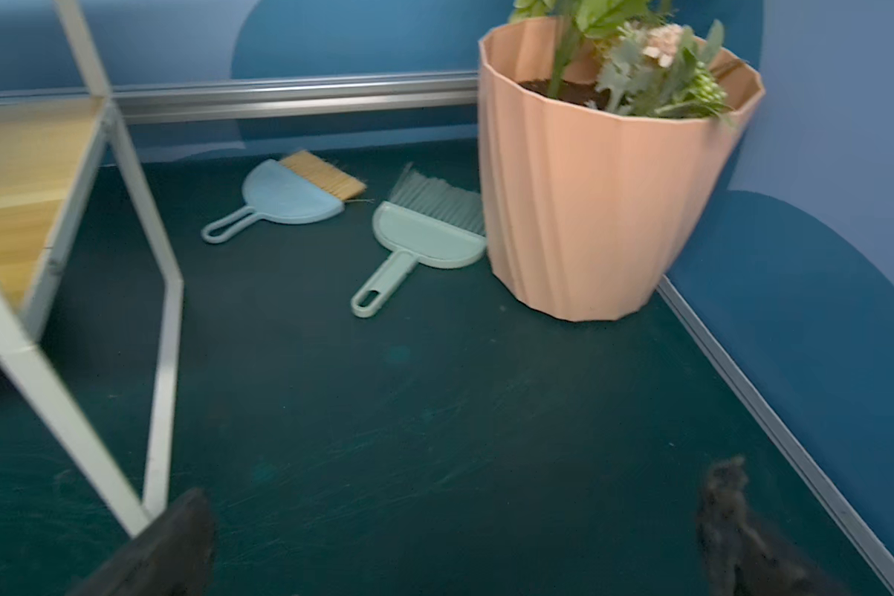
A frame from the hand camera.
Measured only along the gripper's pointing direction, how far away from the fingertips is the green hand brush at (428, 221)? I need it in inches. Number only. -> 15.4
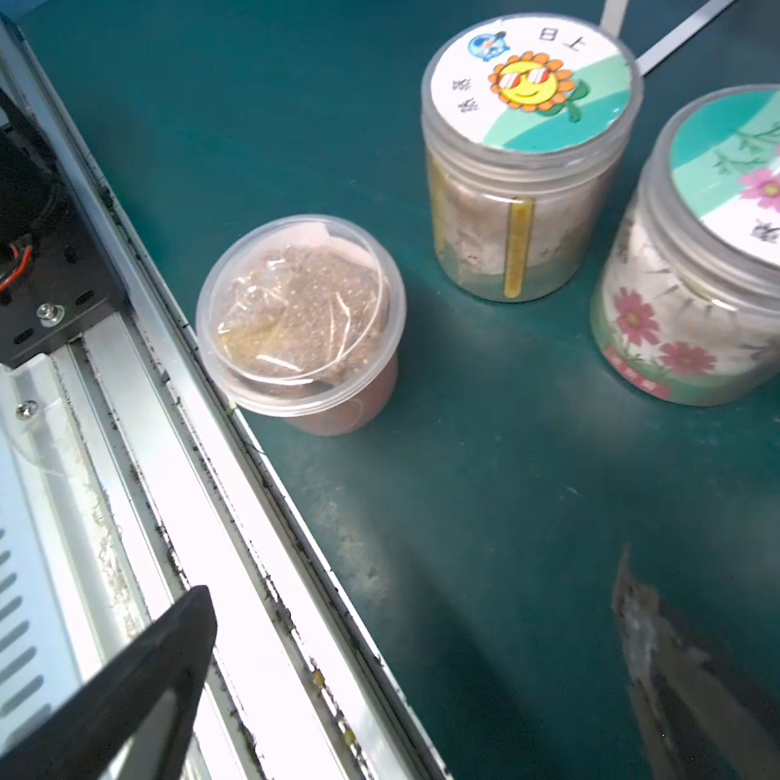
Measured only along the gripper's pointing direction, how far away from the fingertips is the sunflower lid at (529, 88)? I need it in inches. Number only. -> 5.6
